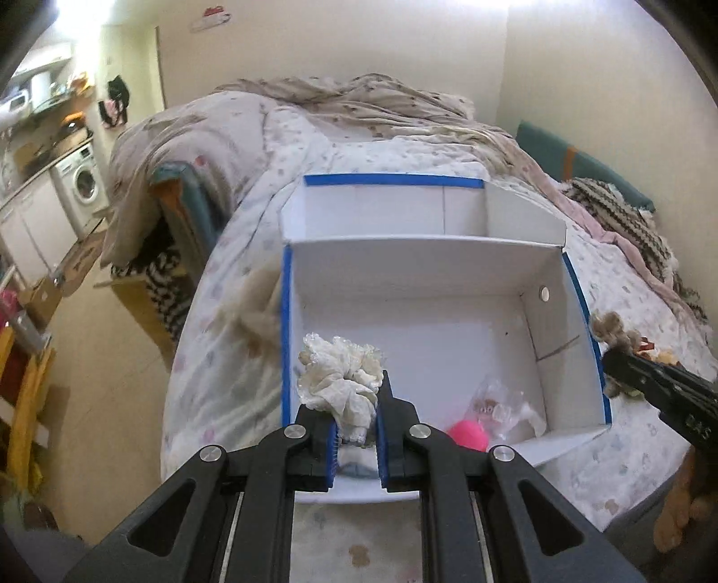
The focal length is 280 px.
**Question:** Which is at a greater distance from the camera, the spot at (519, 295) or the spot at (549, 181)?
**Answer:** spot at (549, 181)

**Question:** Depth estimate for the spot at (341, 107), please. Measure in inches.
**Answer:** 44.5

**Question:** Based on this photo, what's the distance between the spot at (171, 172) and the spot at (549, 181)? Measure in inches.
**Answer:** 46.3

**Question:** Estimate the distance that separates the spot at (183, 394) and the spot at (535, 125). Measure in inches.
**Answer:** 73.4

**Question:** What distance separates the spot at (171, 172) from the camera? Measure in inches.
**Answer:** 14.3

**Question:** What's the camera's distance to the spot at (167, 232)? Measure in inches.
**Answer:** 21.8

